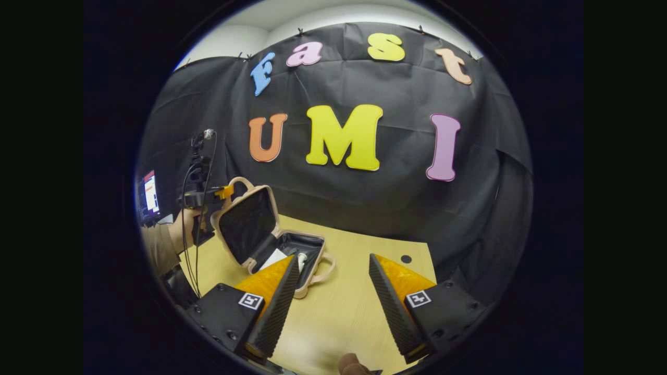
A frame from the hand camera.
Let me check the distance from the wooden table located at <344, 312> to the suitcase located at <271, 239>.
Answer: 42.6 centimetres
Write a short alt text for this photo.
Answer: A fisheye view of a gripper over a wooden table with an open case, in front of a black curtain decorated with colourful letters.
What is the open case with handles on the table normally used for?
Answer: It is normally used for storing and carrying belongings.
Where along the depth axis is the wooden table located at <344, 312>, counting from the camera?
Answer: 44.6 centimetres
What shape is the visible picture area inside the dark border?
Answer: It is roughly circular, with its top and bottom cut off by the frame.
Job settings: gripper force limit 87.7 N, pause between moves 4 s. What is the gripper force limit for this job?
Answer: The gripper force limit is 87.7 N.
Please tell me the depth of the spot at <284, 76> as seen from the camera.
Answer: 73.2 centimetres
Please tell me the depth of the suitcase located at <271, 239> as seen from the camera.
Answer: 66.0 centimetres
